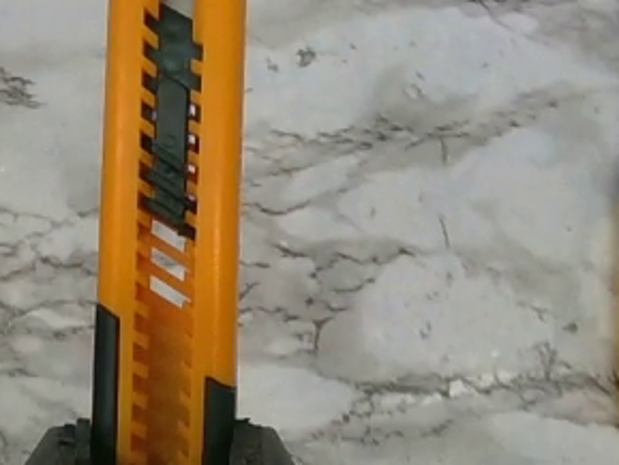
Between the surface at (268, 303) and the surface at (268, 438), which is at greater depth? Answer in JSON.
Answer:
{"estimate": "surface at (268, 303)"}
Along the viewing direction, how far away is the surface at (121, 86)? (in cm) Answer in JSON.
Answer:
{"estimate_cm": 13.8}
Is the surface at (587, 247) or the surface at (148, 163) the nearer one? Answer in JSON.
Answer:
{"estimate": "surface at (148, 163)"}
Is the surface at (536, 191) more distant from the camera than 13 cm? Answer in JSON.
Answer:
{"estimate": true}
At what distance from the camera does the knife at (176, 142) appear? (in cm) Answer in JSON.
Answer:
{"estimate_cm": 13.9}
